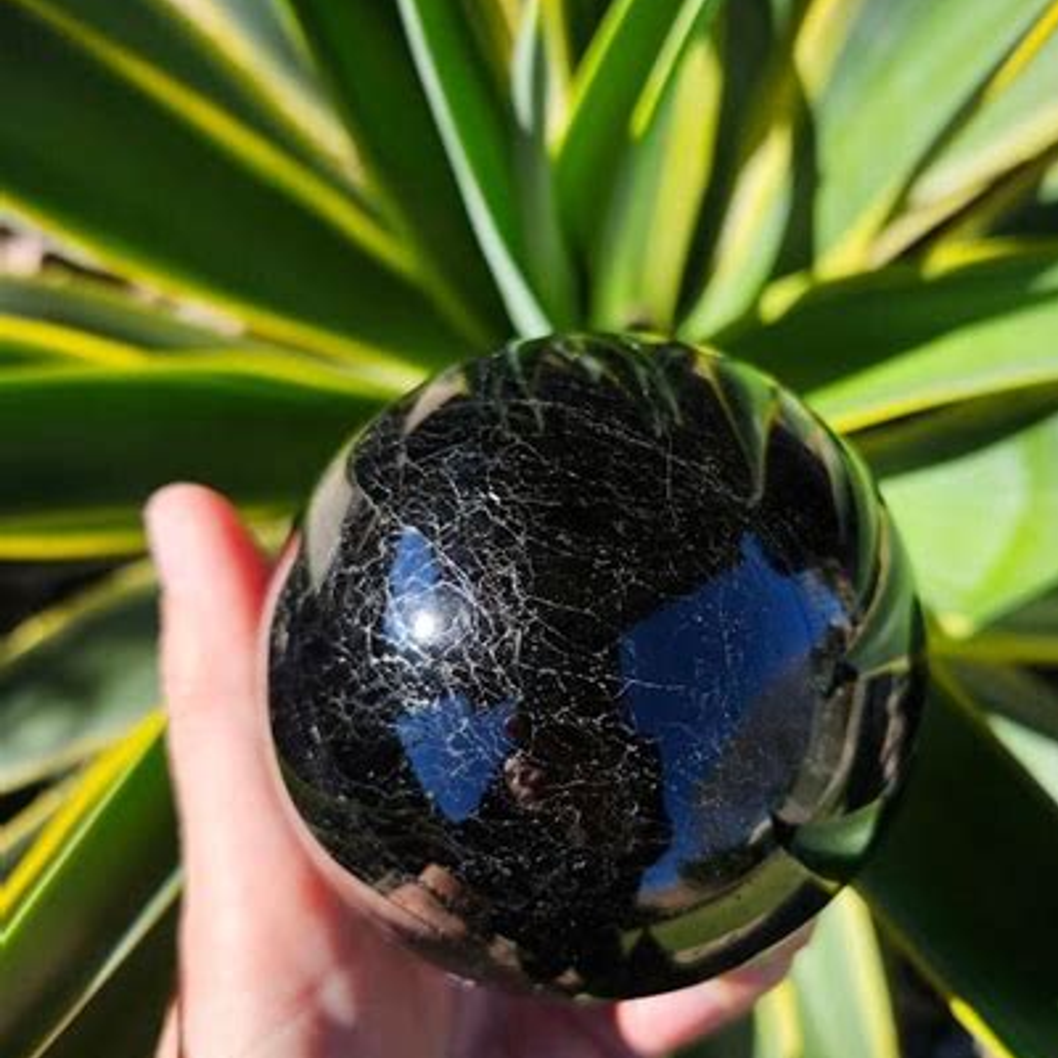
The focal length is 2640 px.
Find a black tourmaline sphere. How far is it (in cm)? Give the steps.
Pixel: (593, 665)
Edge pixels: (477, 977), (715, 358)
Apparent size = √((715 - 477)² + (977 - 358)²) = 663 px
True size ≈ 9.4 cm
Distance = focal length · true size / apparent size = 2640 · 9.4 / 663 = 37.4 cm
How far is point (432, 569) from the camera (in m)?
0.370
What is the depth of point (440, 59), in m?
0.473
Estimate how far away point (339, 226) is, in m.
0.542
